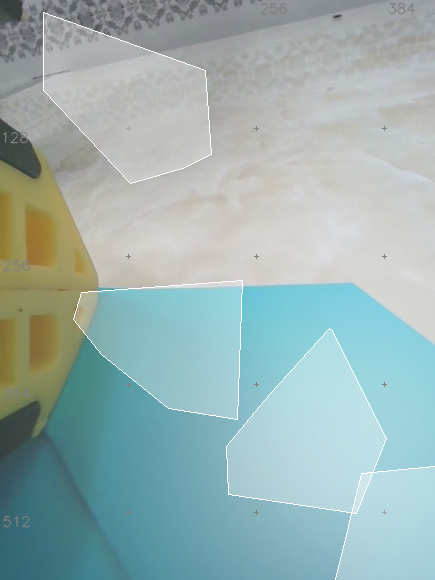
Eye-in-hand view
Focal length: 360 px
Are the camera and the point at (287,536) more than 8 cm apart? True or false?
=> False
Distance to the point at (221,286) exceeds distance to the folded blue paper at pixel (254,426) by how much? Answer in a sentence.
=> The offset in depth of the point at (221,286) relative to the folded blue paper at pixel (254,426) is 3.0 cm.
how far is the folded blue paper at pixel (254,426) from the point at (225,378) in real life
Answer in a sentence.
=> Taking depth into account, the point at (225,378) and the folded blue paper at pixel (254,426) are 1.1 cm apart.
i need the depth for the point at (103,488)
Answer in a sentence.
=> Along the camera's viewing axis, the point at (103,488) is 5.6 cm out.
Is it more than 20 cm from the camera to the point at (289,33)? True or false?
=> True
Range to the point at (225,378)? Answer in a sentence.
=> From where the picture was taken, the point at (225,378) is about 6.6 cm away.
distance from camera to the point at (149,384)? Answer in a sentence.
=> The photo places the point at (149,384) at a depth of 6.8 cm.
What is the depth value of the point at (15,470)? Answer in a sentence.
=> The point at (15,470) sits 6.1 cm from the camera.
